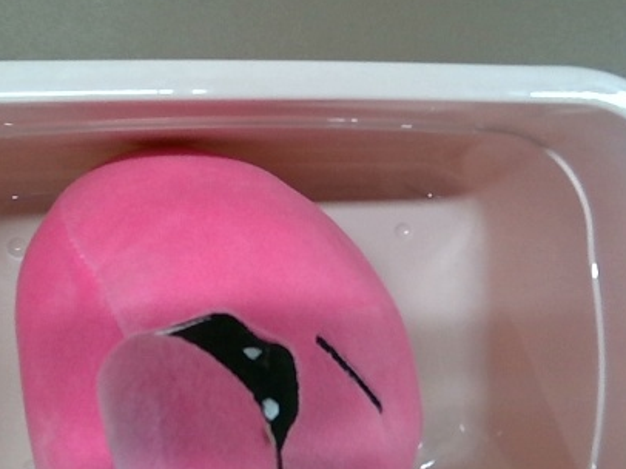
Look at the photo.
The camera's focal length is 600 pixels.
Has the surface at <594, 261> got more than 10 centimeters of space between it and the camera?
Yes

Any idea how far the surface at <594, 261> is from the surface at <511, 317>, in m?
0.069 meters

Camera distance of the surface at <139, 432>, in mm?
122 millimeters

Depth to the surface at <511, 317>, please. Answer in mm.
317 millimeters

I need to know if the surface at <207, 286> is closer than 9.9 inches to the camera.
Yes

